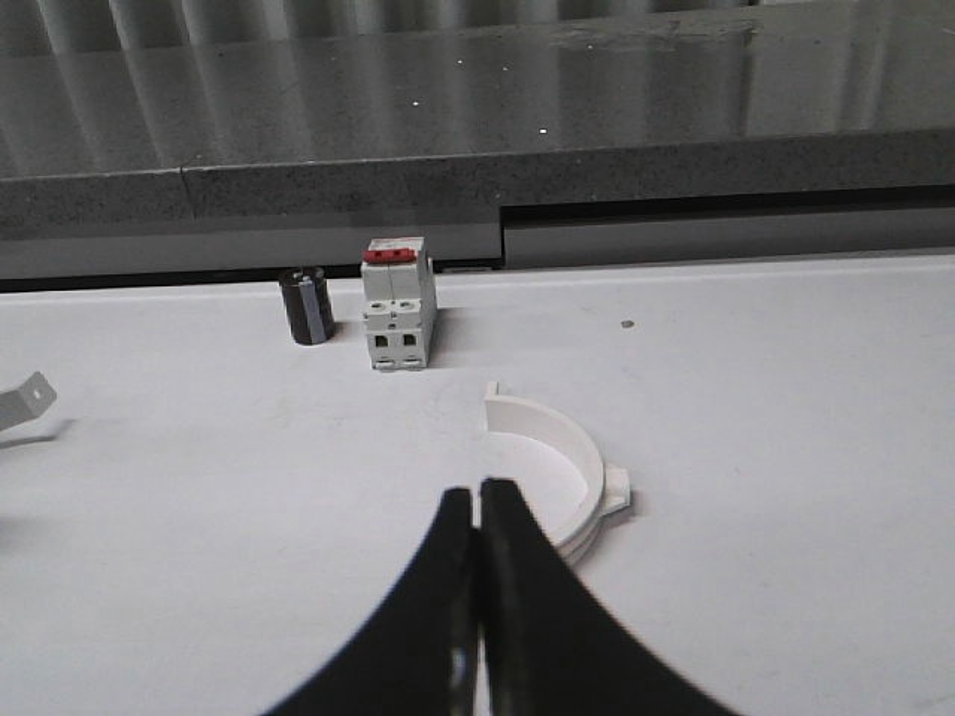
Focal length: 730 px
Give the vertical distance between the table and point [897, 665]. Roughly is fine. 0 cm
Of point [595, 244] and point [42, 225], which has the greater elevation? point [42, 225]
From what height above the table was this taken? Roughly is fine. 25 cm
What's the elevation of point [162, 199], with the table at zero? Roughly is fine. 8 cm
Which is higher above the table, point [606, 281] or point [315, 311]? point [315, 311]
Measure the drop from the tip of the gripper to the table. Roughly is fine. 17 cm
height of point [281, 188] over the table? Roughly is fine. 8 cm
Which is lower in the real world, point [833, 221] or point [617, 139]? point [833, 221]
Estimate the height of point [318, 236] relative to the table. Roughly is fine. 4 cm
